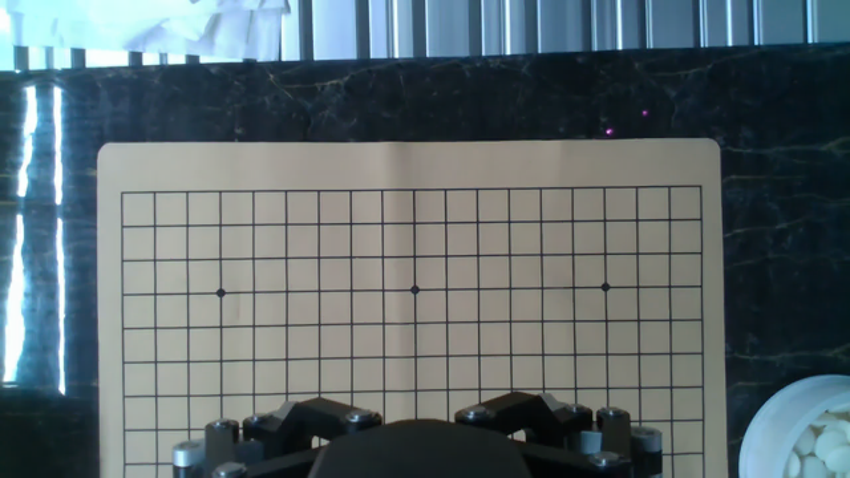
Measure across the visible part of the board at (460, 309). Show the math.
True size ≈ 43.8 cm
Edges: (100, 312), (721, 307)
Apparent size = √((721 - 100)² + (312 - 307)²) = 621 px
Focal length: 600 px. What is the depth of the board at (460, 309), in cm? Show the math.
Distance from the camera = focal length × true size / apparent size = 600 × 43.8 / 621 = 42.3 cm
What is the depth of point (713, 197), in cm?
42.9
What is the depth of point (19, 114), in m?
0.420
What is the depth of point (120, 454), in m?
0.421
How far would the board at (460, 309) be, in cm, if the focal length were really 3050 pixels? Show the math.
Distance from the camera = focal length × true size / apparent size = 3050 × 43.8 / 621 = 215.1 cm
